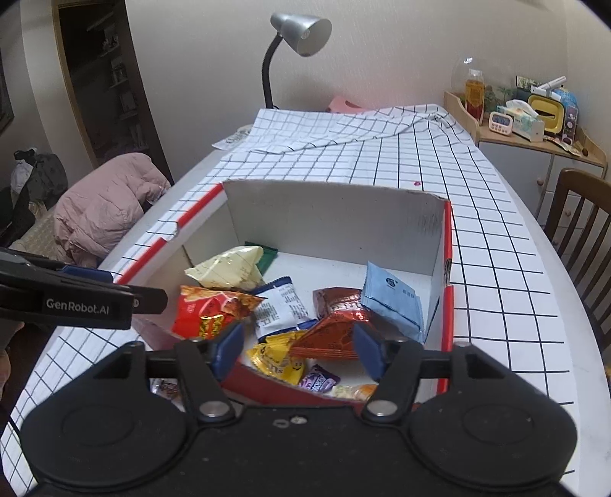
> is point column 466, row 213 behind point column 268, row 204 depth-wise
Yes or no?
yes
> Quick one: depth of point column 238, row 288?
30.6 cm
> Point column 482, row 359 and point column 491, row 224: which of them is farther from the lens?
point column 491, row 224
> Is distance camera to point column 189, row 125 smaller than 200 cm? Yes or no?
yes
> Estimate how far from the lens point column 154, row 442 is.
4.1 cm
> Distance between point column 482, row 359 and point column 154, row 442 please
9.2 cm
